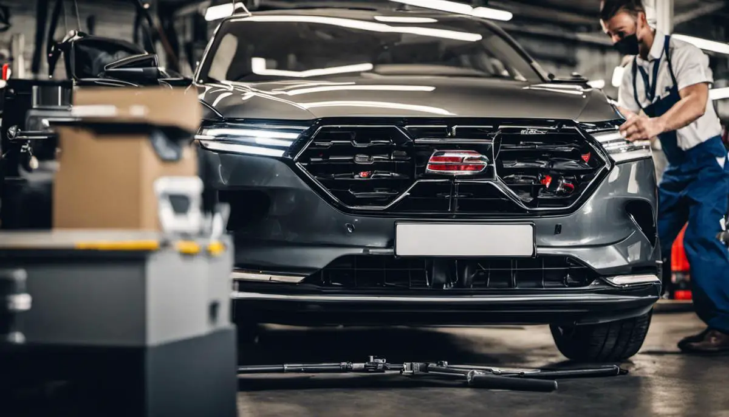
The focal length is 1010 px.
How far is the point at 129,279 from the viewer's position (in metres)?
2.18

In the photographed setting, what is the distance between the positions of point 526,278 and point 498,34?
188cm

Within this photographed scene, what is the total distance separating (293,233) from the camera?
3701 mm

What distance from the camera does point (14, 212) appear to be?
2.87 metres

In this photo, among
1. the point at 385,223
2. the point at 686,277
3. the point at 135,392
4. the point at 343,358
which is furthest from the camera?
the point at 686,277

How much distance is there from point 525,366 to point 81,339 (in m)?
2.66

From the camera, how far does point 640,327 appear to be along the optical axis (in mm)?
4406

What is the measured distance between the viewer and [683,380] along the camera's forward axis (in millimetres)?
4137

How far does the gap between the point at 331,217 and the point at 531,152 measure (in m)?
0.83

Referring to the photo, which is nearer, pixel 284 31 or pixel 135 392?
pixel 135 392

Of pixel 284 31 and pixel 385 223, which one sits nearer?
pixel 385 223

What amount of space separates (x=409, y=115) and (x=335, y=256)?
1.99 feet

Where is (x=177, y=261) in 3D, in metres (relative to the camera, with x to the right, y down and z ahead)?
(-0.42, 0.12, 2.26)

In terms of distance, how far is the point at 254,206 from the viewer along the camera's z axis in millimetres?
3734

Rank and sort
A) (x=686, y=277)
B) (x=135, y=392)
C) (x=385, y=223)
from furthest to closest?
(x=686, y=277) → (x=385, y=223) → (x=135, y=392)

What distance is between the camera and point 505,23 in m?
18.5

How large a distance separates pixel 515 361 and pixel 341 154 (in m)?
1.51

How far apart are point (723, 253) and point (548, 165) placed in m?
1.50

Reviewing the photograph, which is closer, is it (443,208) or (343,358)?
(443,208)

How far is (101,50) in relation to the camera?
5242mm

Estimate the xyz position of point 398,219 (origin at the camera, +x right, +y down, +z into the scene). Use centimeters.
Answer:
(12, 4, 372)

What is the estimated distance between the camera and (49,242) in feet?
7.29

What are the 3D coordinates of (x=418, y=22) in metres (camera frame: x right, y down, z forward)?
(0.28, -0.97, 5.29)
